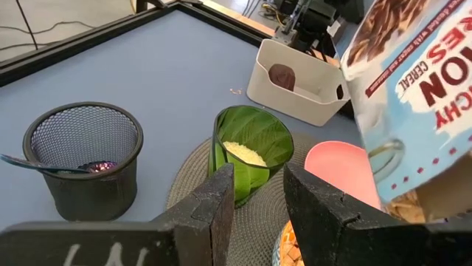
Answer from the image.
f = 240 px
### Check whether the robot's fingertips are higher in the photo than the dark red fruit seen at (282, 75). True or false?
False

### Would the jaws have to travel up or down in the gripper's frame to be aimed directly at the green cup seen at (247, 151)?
Down

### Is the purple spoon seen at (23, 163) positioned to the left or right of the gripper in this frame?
Left

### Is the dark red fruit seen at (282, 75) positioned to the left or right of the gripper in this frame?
Right

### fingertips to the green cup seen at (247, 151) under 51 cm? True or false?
True

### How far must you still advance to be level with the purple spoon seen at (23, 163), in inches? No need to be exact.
2 in

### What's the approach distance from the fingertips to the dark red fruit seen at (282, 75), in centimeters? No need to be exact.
40 cm

